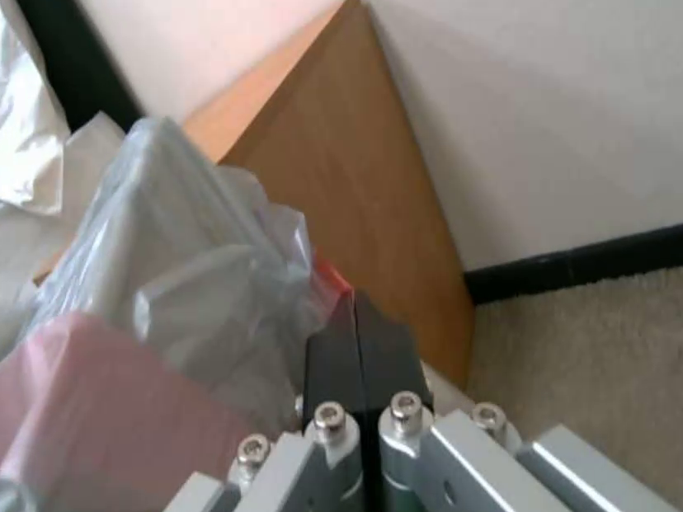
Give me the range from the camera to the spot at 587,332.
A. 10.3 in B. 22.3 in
B
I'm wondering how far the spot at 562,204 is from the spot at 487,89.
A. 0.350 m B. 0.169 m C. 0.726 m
B
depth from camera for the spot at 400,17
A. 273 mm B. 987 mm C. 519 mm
C
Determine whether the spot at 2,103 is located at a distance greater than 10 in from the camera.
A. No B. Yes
B
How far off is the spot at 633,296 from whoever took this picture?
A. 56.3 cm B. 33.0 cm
A
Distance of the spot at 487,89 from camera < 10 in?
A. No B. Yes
A
